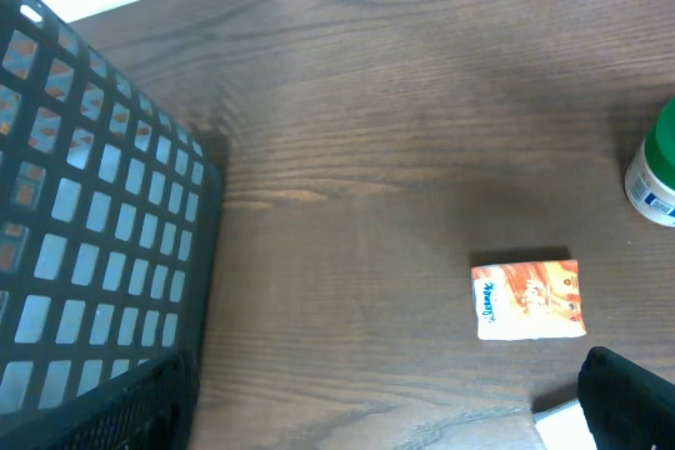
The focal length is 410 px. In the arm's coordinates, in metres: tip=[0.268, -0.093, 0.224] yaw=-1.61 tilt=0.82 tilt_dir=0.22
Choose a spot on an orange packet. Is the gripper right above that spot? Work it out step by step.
Orange packet: at (528, 301)
Where the gripper would land: (466, 366)
Error right in the image ≈ 0.047 m
Error up in the image ≈ 0.042 m
Image right, in the arm's axes = (cos(yaw), sin(yaw)) = (cos(-1.61), sin(-1.61)) = (-0.039, -0.999)
Image up, in the arm's axes = (-sin(yaw), cos(yaw)) = (0.999, -0.039)
Move = error right · image right + error up · image up = 0.047 · (-0.039, -0.999) + 0.042 · (0.999, -0.039) = (0.040, -0.049) m
New position = tip + move = (0.268, -0.093) + (0.040, -0.049) = (0.308, -0.142) m
Length of the move = √(0.040² + (-0.049)²) = 0.063 m
Lined up (within 0.02 m)? 0.063 ≥ 0.02, so no
